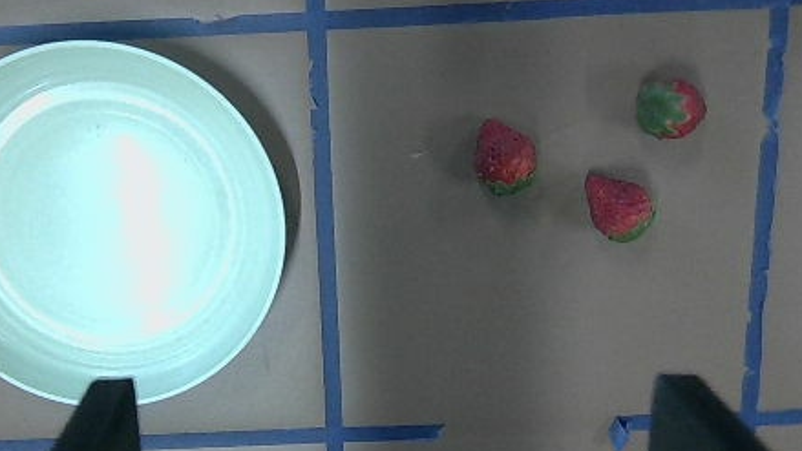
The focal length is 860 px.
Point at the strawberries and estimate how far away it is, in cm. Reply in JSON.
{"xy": [620, 205], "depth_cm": 43.7}
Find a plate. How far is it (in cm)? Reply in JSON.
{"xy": [97, 216], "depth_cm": 46.0}
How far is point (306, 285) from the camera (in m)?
0.475
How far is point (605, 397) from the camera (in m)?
0.489
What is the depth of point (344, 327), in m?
0.481
